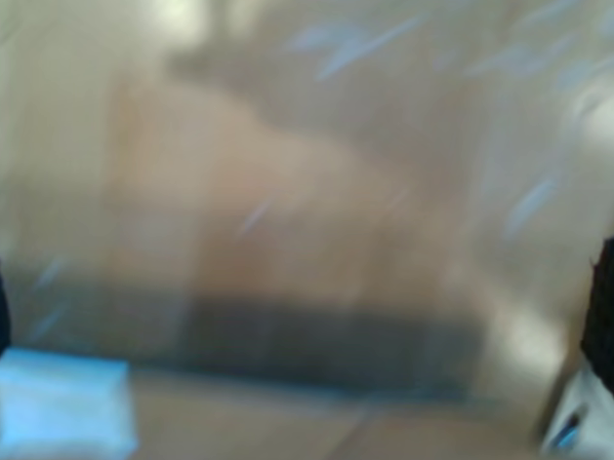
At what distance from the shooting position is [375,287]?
0.327 metres

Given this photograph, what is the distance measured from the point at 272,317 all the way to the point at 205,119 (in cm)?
11.4

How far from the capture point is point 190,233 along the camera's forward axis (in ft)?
1.028

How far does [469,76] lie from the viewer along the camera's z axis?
291 mm

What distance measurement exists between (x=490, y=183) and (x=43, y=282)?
0.241 metres

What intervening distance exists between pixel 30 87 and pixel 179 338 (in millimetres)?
150

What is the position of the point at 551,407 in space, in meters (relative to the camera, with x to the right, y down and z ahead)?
(0.146, 0.107, 0.357)

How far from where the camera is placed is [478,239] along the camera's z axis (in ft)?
1.049

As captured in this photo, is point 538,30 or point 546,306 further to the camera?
point 546,306

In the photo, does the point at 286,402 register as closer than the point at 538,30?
No

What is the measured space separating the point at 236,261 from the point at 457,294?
0.404 feet

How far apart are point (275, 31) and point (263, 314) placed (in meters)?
0.149

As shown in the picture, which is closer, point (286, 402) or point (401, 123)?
point (401, 123)

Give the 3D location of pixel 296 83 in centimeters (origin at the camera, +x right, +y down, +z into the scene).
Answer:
(-0.5, -7.1, 28.9)

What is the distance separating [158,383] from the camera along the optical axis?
1.124ft

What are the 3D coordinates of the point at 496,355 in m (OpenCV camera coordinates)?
(0.109, 0.072, 0.344)

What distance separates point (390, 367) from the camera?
0.345 meters

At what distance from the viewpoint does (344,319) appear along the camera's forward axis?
0.333 metres

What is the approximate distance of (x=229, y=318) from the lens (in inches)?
13.01

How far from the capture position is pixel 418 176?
0.307 meters

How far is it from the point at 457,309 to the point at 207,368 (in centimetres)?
14.5
